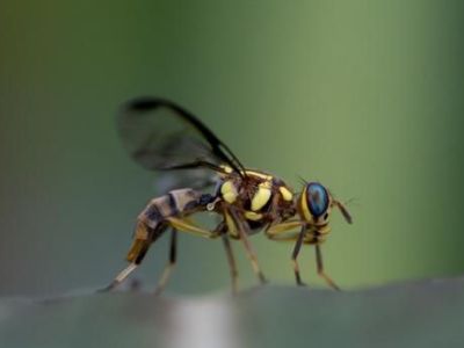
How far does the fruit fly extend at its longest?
0.4 inches.
